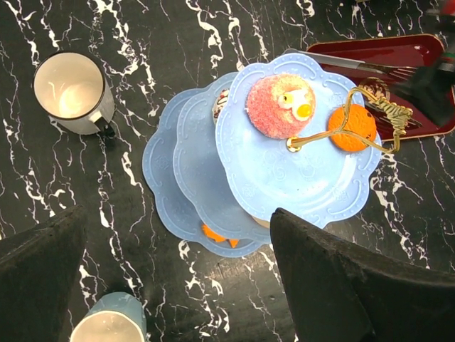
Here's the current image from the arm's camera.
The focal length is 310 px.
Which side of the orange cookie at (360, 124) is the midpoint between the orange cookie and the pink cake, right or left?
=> left
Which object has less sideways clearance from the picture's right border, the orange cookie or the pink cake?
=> the orange cookie
